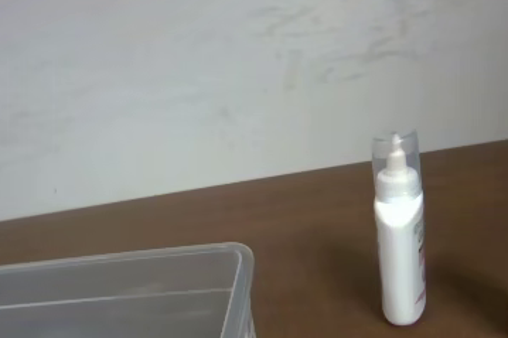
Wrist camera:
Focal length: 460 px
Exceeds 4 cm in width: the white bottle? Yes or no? No.
